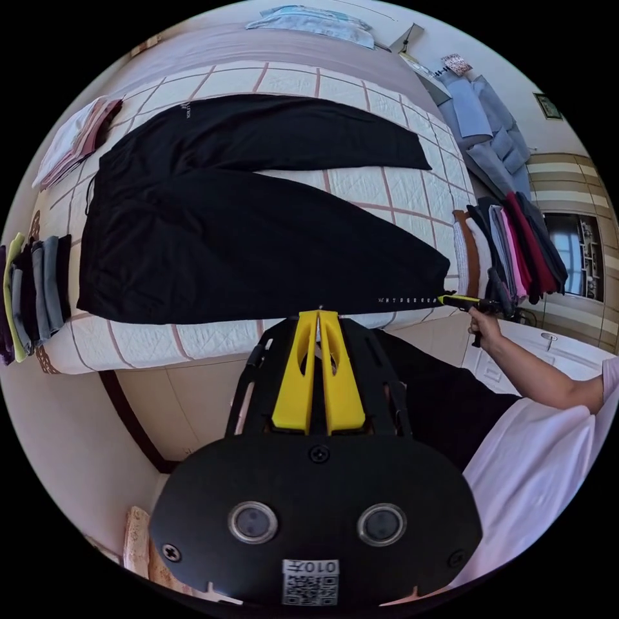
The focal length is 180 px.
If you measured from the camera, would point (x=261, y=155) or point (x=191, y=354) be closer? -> Point (x=261, y=155)
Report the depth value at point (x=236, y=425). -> Around 6.0 centimeters
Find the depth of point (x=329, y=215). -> Around 37.8 centimeters
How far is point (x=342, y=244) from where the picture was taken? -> Around 40.1 centimeters
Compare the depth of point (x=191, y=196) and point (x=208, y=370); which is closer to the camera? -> Point (x=191, y=196)
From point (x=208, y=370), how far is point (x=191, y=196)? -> Around 95.0 centimeters
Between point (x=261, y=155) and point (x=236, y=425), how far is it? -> Around 46.3 centimeters
